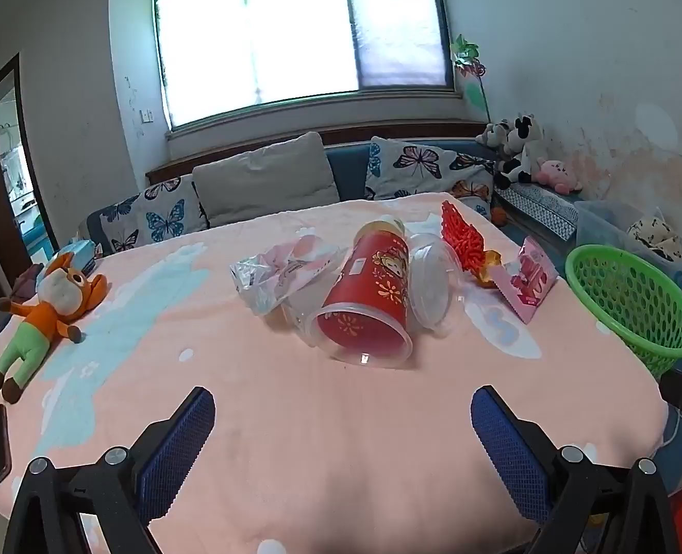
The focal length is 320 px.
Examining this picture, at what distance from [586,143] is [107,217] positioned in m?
2.221

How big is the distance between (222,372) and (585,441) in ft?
1.152

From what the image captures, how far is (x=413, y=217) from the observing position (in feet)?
2.019

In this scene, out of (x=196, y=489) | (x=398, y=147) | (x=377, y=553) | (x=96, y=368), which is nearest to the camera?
(x=377, y=553)

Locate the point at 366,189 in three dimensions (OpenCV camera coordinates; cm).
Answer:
(11.5, -39.2, 138.2)

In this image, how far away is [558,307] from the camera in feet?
1.062

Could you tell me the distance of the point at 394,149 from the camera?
4.299ft

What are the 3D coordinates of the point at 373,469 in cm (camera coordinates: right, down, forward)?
(2.4, 13.8, 19.8)

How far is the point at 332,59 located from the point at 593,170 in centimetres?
174.3

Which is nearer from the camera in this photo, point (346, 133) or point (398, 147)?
point (398, 147)

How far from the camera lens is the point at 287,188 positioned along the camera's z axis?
1.280 metres

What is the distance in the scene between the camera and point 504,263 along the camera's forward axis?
429 millimetres

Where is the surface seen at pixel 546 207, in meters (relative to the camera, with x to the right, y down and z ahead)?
(0.822, -0.293, 1.066)

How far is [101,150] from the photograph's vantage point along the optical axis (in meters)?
1.291

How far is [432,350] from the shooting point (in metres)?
0.299

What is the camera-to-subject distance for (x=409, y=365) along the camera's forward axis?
0.286 metres

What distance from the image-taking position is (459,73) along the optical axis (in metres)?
1.814

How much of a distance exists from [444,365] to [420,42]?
2364 mm

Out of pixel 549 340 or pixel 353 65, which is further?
pixel 353 65

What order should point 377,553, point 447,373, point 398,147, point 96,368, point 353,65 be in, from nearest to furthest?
1. point 377,553
2. point 447,373
3. point 96,368
4. point 398,147
5. point 353,65

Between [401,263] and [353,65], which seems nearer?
[401,263]

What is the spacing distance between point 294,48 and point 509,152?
5.055 feet

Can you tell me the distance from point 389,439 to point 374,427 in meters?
0.017
